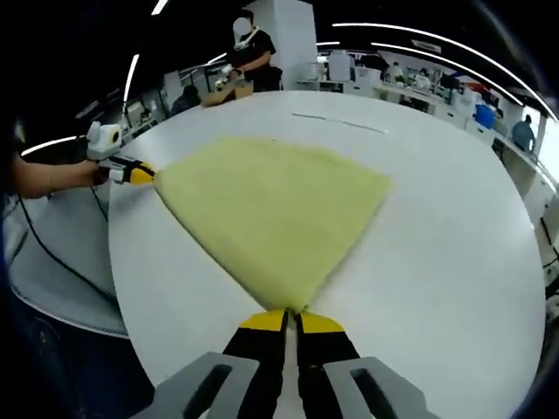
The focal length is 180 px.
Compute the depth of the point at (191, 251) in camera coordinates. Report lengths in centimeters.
17.4cm
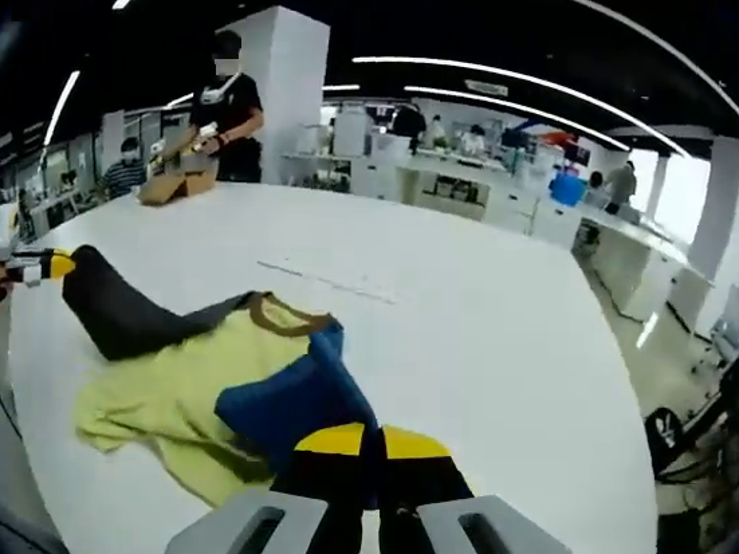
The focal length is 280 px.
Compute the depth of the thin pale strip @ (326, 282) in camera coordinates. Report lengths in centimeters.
49.6cm
